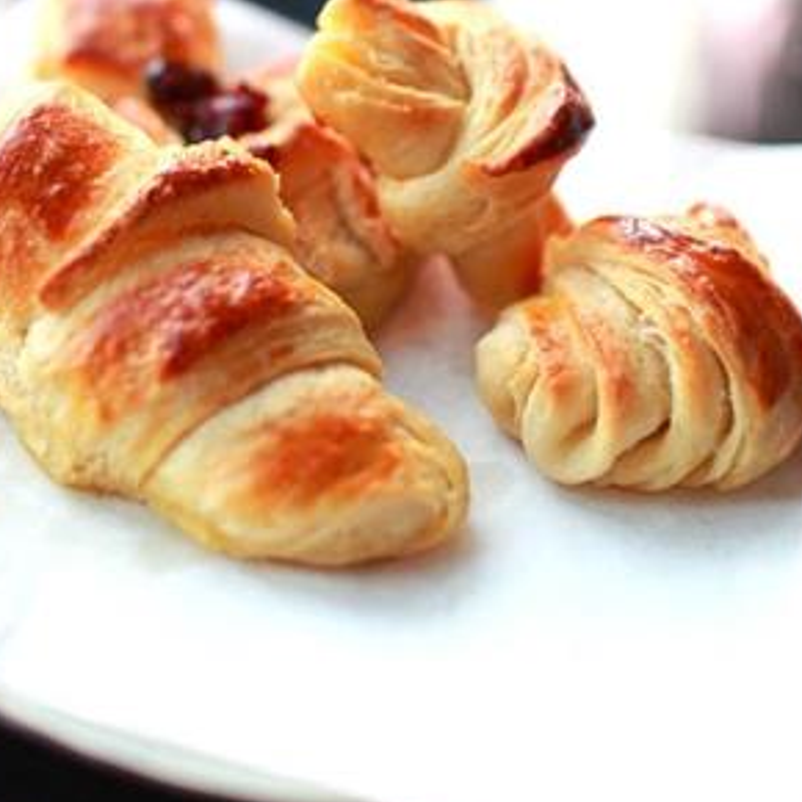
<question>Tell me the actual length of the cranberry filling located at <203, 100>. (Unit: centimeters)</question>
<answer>2.4 cm, roughly.</answer>
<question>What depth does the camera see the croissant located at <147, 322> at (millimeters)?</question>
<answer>That's 381 mm.</answer>
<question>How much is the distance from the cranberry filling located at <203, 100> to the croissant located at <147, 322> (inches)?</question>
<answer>Around 3.6 in.</answer>
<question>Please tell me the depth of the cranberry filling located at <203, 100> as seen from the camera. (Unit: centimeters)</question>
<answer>The cranberry filling located at <203, 100> sits about 46.3 cm away.</answer>
